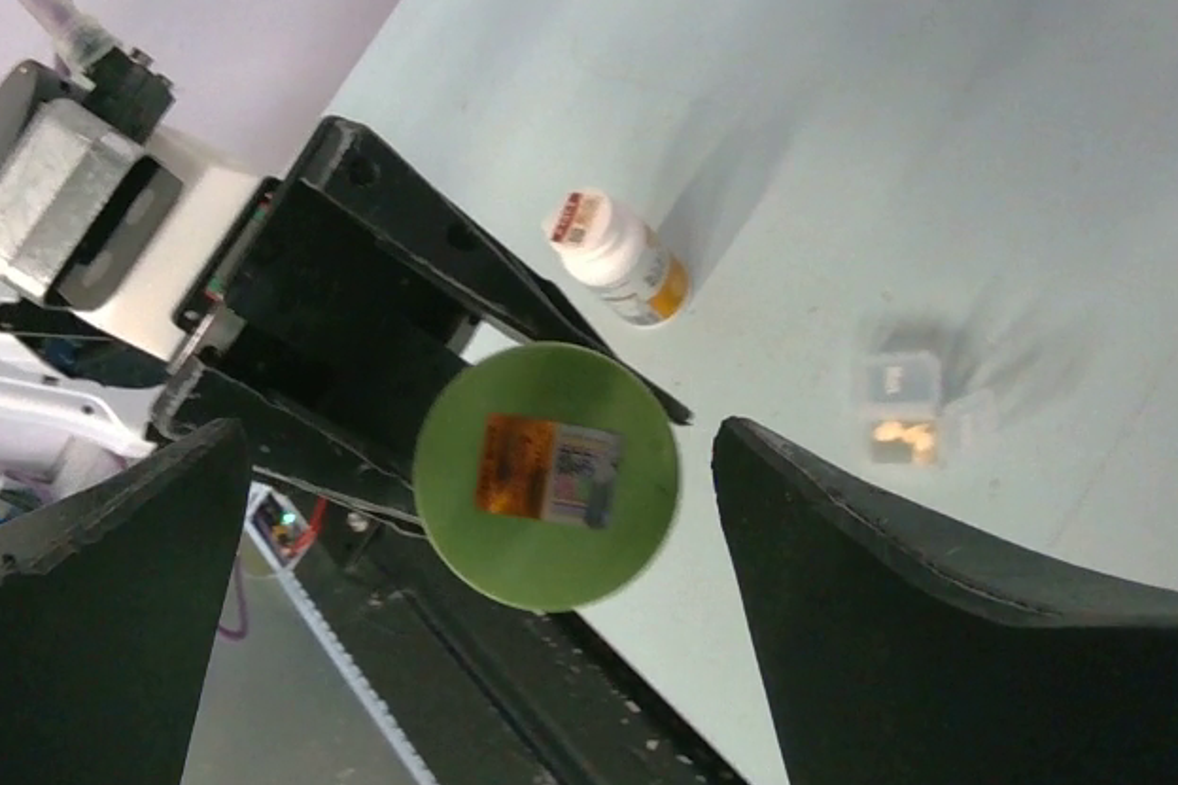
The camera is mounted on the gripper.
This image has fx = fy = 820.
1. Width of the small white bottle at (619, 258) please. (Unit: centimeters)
4.6
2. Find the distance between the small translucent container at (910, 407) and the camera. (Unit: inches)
16.0
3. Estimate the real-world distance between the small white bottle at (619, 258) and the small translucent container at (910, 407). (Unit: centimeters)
16.4
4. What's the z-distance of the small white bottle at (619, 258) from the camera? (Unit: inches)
17.2
